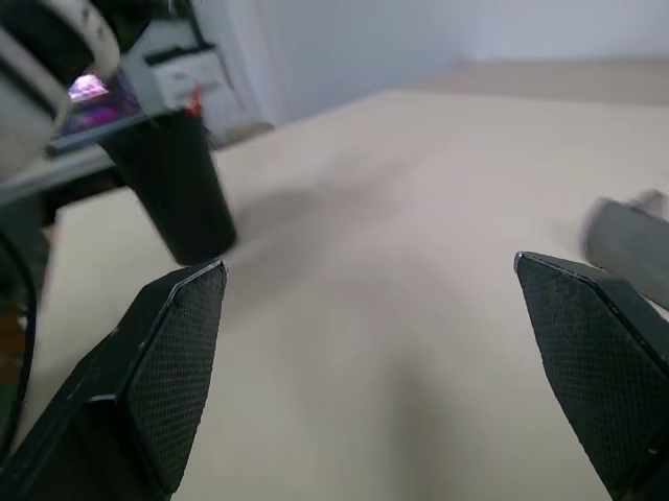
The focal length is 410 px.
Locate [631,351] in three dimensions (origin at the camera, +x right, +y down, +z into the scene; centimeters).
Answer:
(4.7, 1.6, 6.2)

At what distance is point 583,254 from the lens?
23.7cm

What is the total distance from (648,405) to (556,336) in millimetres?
25

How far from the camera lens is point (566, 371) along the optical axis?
0.080 metres

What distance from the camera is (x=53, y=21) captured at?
0.196m

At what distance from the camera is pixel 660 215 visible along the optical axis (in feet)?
0.701

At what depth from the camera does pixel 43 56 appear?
0.654ft

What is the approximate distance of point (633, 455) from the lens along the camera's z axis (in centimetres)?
6.2

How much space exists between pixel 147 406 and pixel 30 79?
207 mm

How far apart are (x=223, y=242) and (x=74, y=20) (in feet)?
0.599

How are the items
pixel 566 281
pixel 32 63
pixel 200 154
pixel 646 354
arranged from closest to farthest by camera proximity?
pixel 646 354, pixel 566 281, pixel 32 63, pixel 200 154

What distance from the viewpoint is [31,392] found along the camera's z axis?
0.251m

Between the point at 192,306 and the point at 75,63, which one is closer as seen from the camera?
the point at 192,306

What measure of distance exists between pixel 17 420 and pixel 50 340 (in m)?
0.082

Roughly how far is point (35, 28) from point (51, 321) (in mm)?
223

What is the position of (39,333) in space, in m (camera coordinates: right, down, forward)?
(-0.224, 0.065, 0.312)

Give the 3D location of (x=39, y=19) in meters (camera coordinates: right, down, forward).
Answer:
(-0.138, -0.110, 0.193)

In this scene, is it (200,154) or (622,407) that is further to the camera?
(200,154)

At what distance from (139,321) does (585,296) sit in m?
0.078

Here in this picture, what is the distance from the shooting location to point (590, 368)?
72 mm

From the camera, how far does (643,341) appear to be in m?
0.061

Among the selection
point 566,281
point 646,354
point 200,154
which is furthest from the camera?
point 200,154
